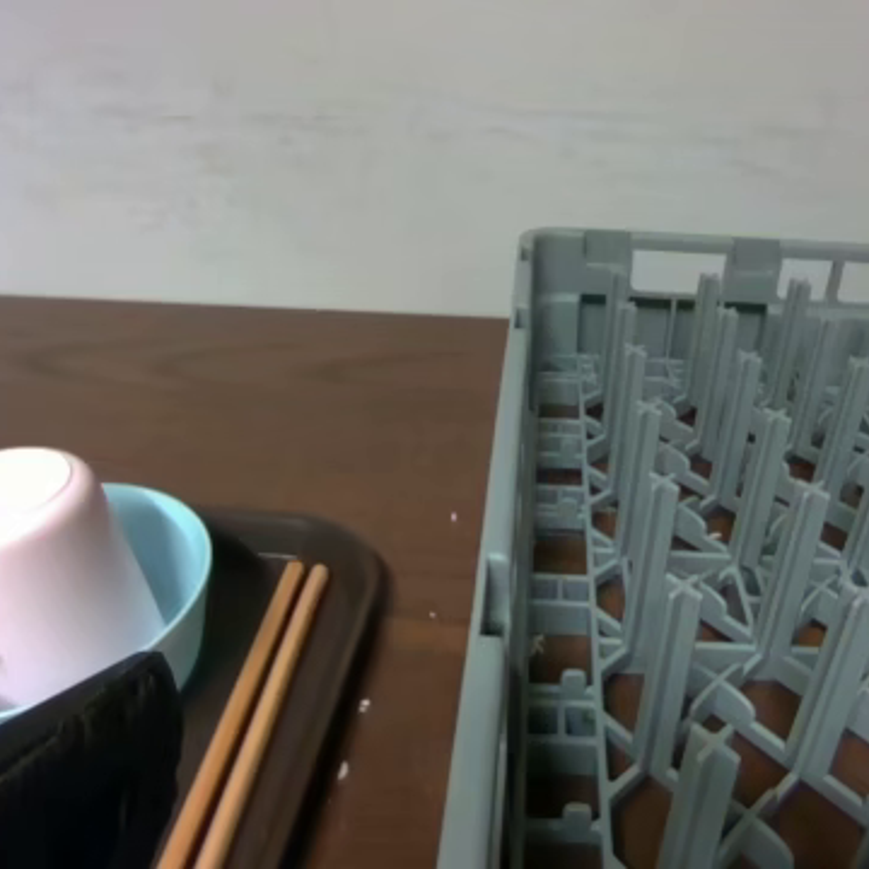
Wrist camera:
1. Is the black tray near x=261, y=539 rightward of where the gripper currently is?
no
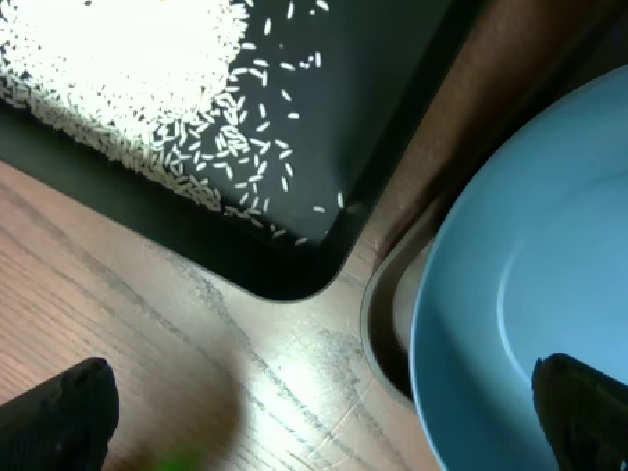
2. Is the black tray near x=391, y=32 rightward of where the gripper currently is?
yes
